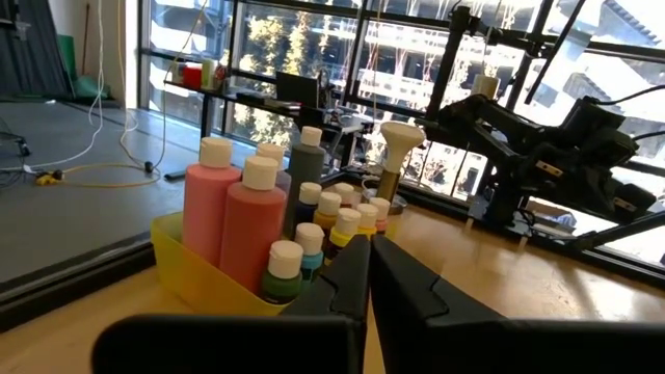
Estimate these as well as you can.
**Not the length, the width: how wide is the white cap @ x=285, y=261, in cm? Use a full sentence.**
The real width of the white cap @ x=285, y=261 is roughly 2.7 cm.

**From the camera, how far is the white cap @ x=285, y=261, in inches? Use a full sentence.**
Looking through the camera, the white cap @ x=285, y=261 is about 11.0 in away.

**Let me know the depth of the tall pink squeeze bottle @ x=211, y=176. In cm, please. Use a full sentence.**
In camera coordinates, the tall pink squeeze bottle @ x=211, y=176 has a depth of 30.2 cm.

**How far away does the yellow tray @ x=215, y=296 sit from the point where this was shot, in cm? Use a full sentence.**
The distance from the camera to the yellow tray @ x=215, y=296 is 30.3 cm.

